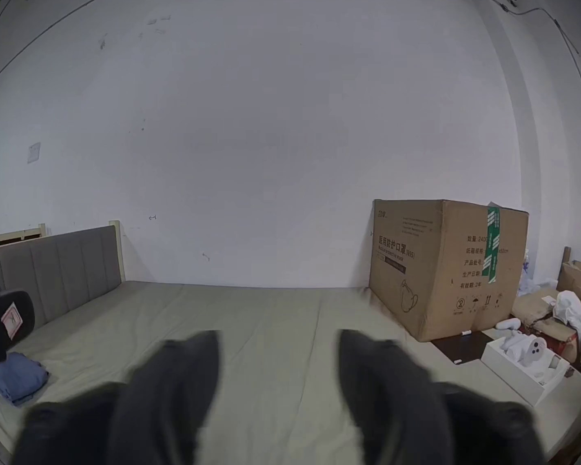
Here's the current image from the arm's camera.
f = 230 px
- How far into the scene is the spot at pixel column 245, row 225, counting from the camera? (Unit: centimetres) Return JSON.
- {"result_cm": 121.7}
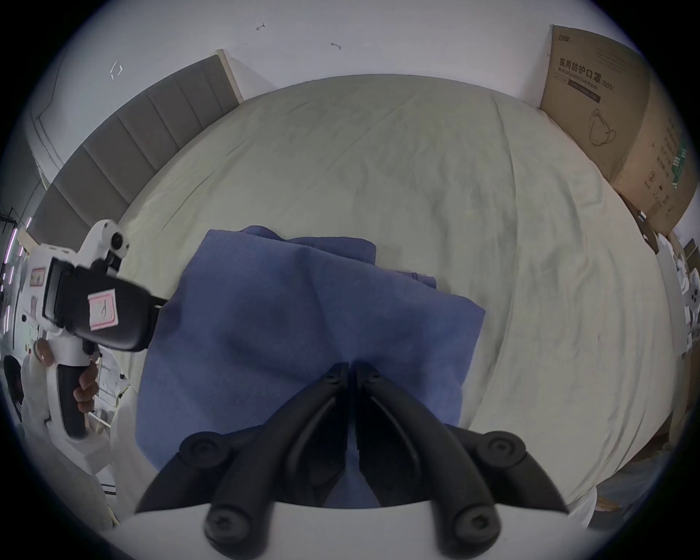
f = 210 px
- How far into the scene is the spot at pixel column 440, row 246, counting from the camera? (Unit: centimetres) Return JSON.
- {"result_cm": 15.8}
